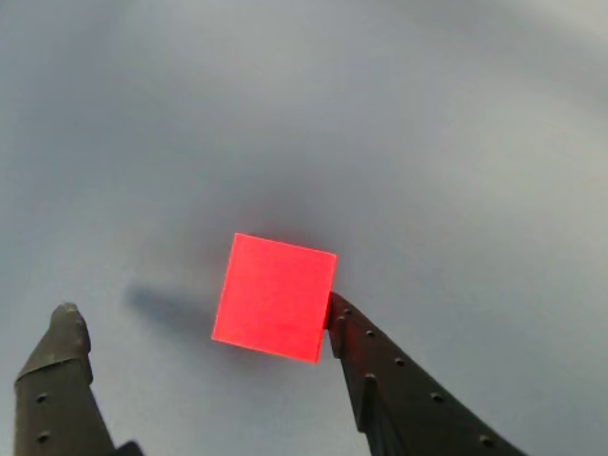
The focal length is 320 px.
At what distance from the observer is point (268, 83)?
14.4cm

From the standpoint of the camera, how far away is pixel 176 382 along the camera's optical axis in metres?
0.132

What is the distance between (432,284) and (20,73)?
208 mm

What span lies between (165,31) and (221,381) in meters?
0.158

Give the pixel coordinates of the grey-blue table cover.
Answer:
(479, 84)

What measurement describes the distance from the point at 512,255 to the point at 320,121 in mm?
110

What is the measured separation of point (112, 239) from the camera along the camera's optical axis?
0.425 feet

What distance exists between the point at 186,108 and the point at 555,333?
0.200m

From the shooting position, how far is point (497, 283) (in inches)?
6.42

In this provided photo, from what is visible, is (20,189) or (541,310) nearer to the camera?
(20,189)

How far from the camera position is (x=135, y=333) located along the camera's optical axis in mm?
129

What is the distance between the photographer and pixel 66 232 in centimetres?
12.6

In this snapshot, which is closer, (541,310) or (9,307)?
(9,307)

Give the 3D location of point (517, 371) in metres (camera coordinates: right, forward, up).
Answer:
(0.095, 0.164, -0.064)

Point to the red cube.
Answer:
(274, 298)

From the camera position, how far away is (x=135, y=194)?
0.132 m

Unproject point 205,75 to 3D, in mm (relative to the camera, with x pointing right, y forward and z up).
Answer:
(-46, 138, 71)

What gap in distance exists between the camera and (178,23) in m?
0.136
